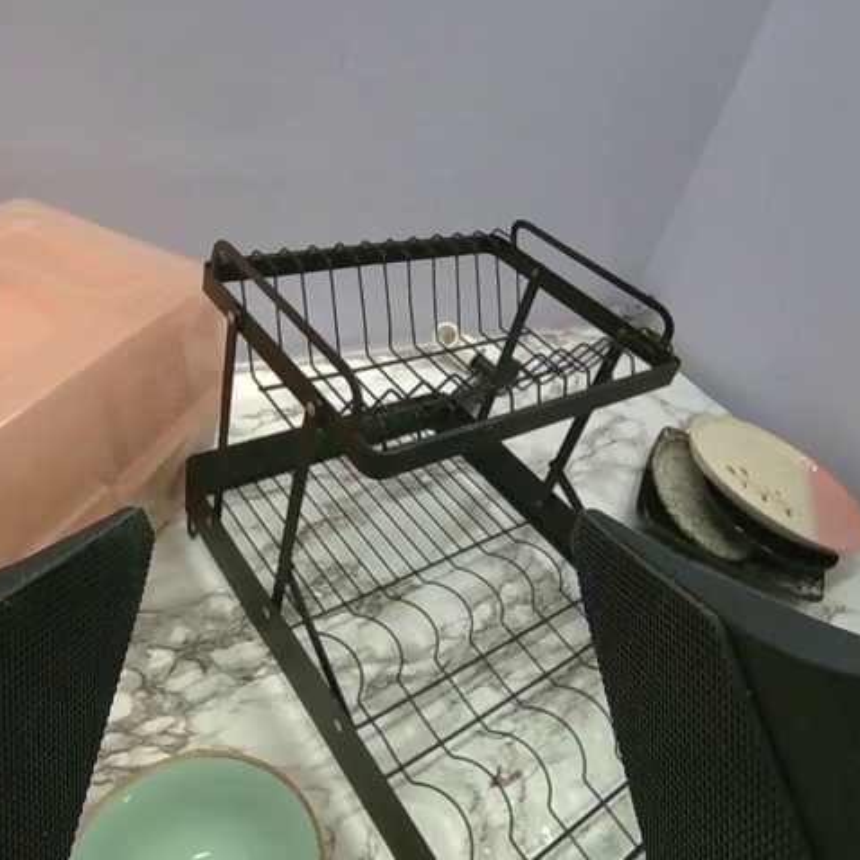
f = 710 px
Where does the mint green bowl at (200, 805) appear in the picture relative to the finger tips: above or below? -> The mint green bowl at (200, 805) appears below the finger tips in the picture.
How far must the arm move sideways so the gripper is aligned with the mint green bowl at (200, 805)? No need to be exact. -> It's 9 cm left.
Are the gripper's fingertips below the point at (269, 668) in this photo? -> No.
